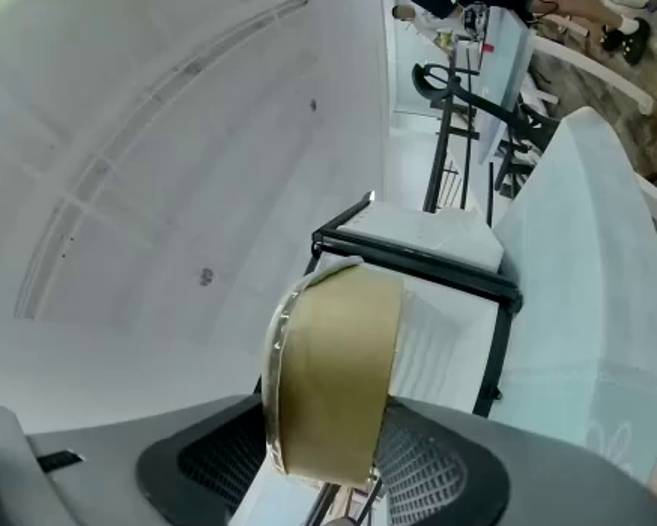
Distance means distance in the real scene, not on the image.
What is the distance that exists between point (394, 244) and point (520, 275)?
28.7 centimetres

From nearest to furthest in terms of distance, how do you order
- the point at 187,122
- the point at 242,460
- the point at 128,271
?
1. the point at 242,460
2. the point at 128,271
3. the point at 187,122

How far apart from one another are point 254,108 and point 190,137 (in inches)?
43.45

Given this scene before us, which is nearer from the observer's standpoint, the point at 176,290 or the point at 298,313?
the point at 298,313

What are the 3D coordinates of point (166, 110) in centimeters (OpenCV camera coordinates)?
(-146.4, -143.7, 162.6)

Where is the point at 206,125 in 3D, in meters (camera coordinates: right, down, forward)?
(-1.322, -1.544, 2.153)

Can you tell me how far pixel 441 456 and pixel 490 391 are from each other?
1.420ft

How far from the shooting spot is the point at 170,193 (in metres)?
1.978

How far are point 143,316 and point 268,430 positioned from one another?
258.8 centimetres

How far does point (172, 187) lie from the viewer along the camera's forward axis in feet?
6.483

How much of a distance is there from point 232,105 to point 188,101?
65.1 centimetres

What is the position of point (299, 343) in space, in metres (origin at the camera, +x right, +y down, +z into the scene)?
(-0.012, 0.033, 0.090)

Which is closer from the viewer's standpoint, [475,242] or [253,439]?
[253,439]

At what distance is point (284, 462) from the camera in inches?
3.47

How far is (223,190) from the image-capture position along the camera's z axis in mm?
2626

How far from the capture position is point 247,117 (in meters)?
2.640

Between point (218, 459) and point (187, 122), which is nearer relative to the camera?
point (218, 459)

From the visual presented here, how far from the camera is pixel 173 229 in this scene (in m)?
2.093

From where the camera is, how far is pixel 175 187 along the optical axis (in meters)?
2.013

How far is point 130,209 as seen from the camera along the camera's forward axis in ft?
5.259

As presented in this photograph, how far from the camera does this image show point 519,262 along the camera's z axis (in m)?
0.429

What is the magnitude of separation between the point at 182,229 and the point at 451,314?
2.564 m

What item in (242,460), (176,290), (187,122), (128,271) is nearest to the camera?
(242,460)
